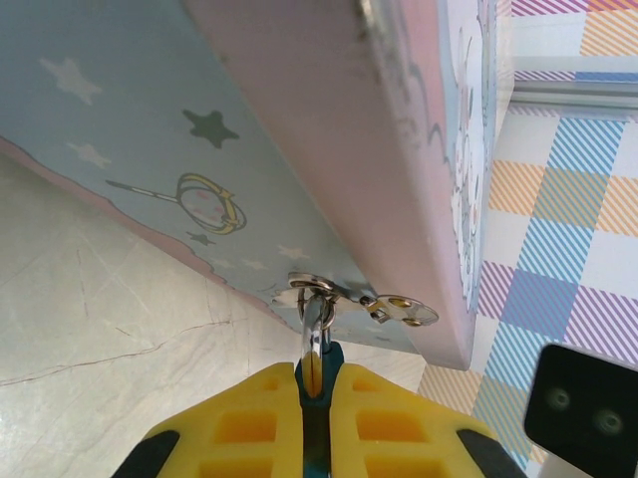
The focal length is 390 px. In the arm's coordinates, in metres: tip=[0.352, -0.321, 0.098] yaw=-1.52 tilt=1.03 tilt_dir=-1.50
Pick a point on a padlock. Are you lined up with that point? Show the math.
Padlock: at (314, 340)
Spot straight below the gripper: (119, 298)
Offset right in the picture ~ -0.002 m
Offset up in the picture ~ 0.016 m, ignoring height (the point only appears below the landing spot because of the viewpoint)
Picture right, in the arm's axes = (cos(yaw), sin(yaw)) = (cos(-1.52), sin(-1.52)) = (0.051, -0.999)
Picture up, in the arm's axes = (-sin(yaw), cos(yaw)) = (0.999, 0.051)
Move = offset right * picture right + offset up * picture up = -0.002 * (0.051, -0.999) + 0.016 * (0.999, 0.051) = (0.016, 0.003) m
Goal = tip + move = (0.352, -0.321) + (0.016, 0.003) = (0.368, -0.318) m
Length of the move = sqrt(0.016**2 + 0.003**2) = 0.016 m
Lined up (within 0.02 m)? 0.016 < 0.02, so yes
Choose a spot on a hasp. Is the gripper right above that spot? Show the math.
Hasp: at (344, 296)
Spot straight below the gripper: (119, 298)
Offset right in the picture ~ 0.014 m
Offset up in the picture ~ 0.018 m
Picture right, in the arm's axes = (cos(yaw), sin(yaw)) = (cos(-1.52), sin(-1.52)) = (0.051, -0.999)
Picture up, in the arm's axes = (-sin(yaw), cos(yaw)) = (0.999, 0.051)
Move = offset right * picture right + offset up * picture up = 0.014 * (0.051, -0.999) + 0.018 * (0.999, 0.051) = (0.019, -0.013) m
Goal = tip + move = (0.352, -0.321) + (0.019, -0.013) = (0.371, -0.334) m
Length of the move = sqrt(0.019**2 + (-0.013)**2) = 0.023 m
Lined up (within 0.02 m)? 0.023 >= 0.02, so no
